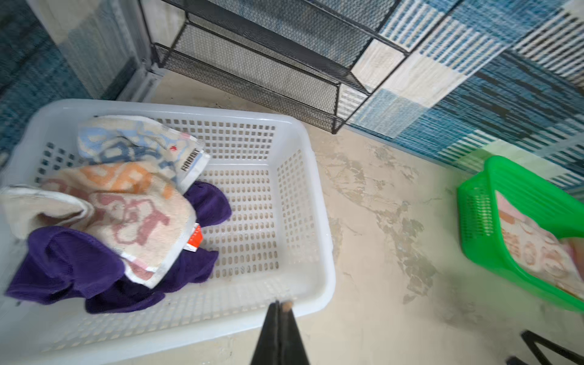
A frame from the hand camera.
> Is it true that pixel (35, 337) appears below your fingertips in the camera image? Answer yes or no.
Yes.
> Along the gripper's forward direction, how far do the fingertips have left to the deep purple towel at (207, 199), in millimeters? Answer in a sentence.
The deep purple towel at (207, 199) lies ahead of the gripper tips, along the gripper axis, by 230 mm.
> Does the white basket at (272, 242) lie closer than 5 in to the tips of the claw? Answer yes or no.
No
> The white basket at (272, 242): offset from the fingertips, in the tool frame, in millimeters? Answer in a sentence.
Measured from the fingertips in the tool frame, the white basket at (272, 242) lies 10 mm left, 170 mm down and 210 mm forward.
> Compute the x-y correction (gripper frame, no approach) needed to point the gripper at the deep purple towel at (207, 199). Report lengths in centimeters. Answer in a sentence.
Aligning the claw with the deep purple towel at (207, 199) in the gripper's frame takes 11.8 cm left and 9.8 cm down.
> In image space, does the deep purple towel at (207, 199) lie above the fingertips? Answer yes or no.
Yes.
